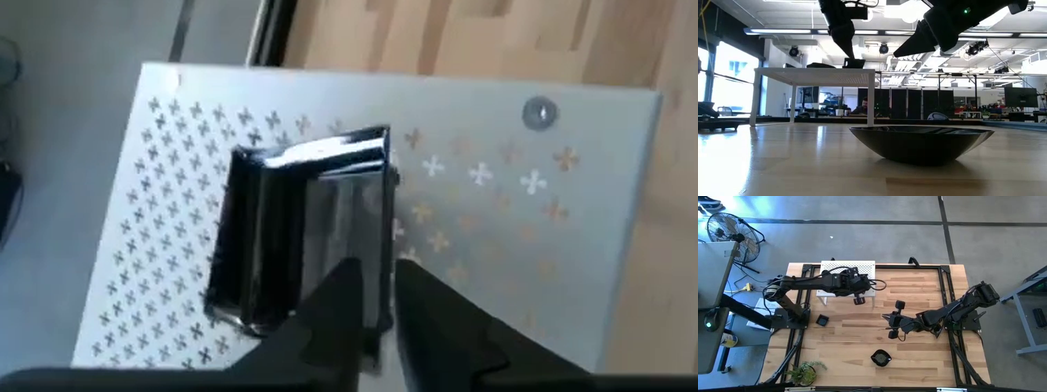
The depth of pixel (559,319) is twelve centimetres.
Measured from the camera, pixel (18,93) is two hundred forty centimetres away.
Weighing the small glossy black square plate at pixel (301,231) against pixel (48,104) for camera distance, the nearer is the small glossy black square plate at pixel (301,231).
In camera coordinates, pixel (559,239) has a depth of thirteen centimetres.
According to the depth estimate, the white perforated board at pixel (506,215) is thirteen centimetres from the camera.
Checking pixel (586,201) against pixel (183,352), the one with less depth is pixel (586,201).
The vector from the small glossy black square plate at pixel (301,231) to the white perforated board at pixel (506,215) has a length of six centimetres.
